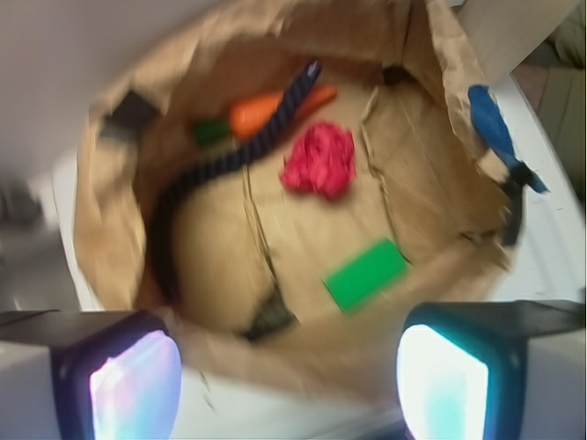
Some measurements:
what is distance of the carrot at (261, 110) to the camera
[centimeters] Answer in JSON. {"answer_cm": 24.6}
what is distance of the surface at (557, 215) to the camera
[centimeters] Answer in JSON. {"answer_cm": 24.5}
what is distance of the green block at (366, 275) to the camera
[centimeters] Answer in JSON. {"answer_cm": 23.0}
what is distance of the surface at (149, 220) to the camera
[centimeters] Answer in JSON. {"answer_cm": 25.7}
